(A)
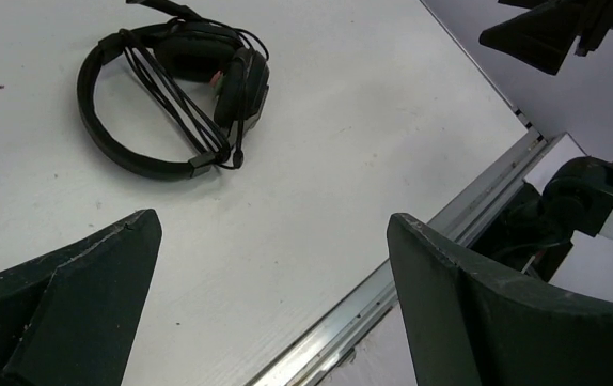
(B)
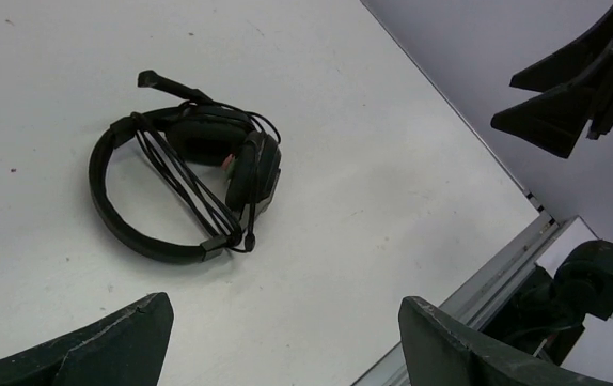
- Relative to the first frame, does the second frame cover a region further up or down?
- Up.
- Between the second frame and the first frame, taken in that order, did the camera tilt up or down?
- Down.
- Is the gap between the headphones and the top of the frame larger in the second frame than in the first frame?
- Yes.
